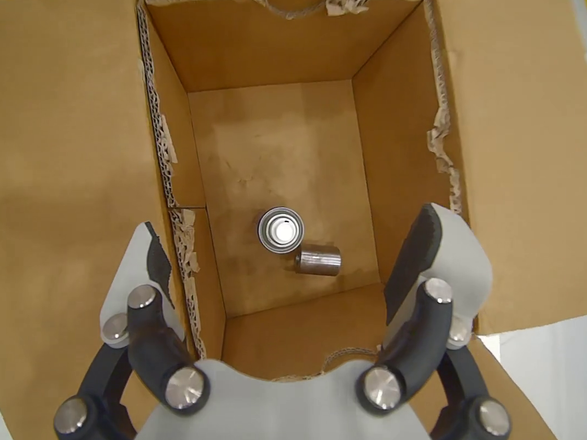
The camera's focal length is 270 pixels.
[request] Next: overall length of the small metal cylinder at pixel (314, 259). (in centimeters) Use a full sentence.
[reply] At full length, the small metal cylinder at pixel (314, 259) measures close to 6 cm.
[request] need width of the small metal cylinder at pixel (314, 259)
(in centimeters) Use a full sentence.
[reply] The width of the small metal cylinder at pixel (314, 259) is 4 cm.
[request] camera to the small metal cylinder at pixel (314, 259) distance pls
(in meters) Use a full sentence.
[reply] The small metal cylinder at pixel (314, 259) has a depth from the camera of 0.33 m.
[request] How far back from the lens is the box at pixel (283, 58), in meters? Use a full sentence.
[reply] The box at pixel (283, 58) lies at roughly 0.29 m from the camera.
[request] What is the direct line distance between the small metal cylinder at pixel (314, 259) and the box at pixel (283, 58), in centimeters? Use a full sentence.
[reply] The segment joining the small metal cylinder at pixel (314, 259) and the box at pixel (283, 58) has a length of 24 cm.
